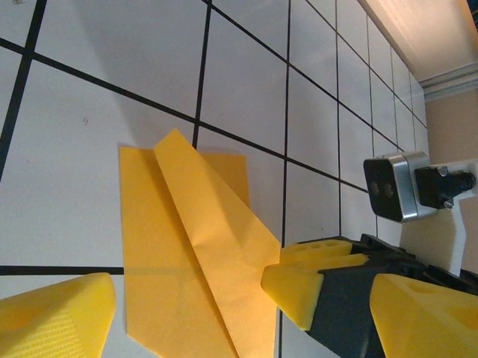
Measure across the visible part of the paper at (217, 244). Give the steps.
True span ~ 9.4 cm
Edges: (124, 248), (278, 242)
Apparent span = sqrt((278 - 124)**2 + (248 - 242)**2) = 154 px
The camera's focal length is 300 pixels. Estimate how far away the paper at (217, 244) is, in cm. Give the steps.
Depth = focal length * true span / apparent span = 300 * 9.4 / 154 = 18.3 cm
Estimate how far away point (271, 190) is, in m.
0.251
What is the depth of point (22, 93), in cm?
13.6
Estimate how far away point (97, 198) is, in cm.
15.4
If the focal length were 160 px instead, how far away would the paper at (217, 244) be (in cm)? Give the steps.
Depth = focal length * true span / apparent span = 160 * 9.4 / 154 = 9.8 cm
